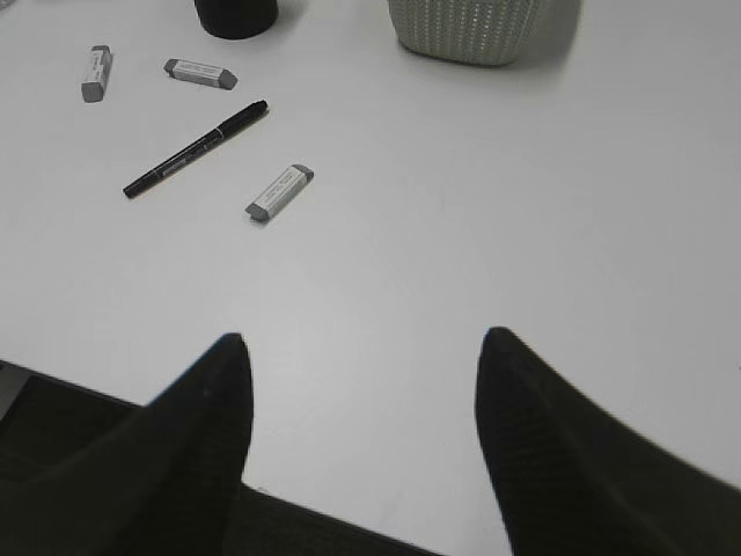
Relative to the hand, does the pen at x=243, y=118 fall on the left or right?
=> Looks like left.
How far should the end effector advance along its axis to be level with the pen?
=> 39 cm ahead.
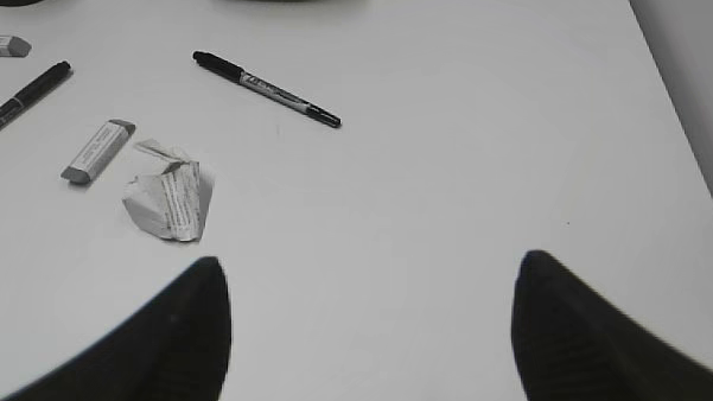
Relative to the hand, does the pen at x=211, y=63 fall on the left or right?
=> Looks like left.
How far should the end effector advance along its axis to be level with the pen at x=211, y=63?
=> 37 cm ahead.
